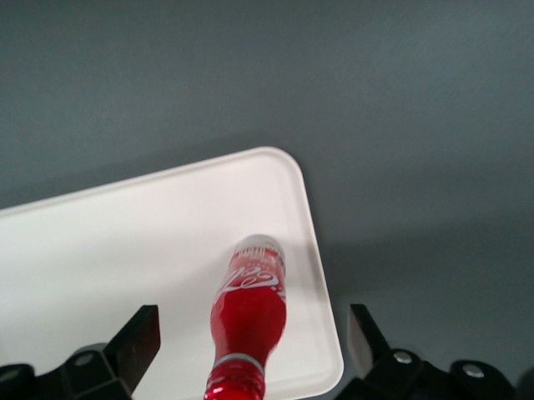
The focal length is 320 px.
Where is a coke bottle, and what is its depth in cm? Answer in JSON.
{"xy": [249, 306], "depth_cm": 18.1}
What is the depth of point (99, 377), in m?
0.09
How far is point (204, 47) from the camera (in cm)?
29.0
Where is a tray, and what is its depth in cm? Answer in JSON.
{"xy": [92, 254], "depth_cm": 32.3}
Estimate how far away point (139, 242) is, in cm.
32.0
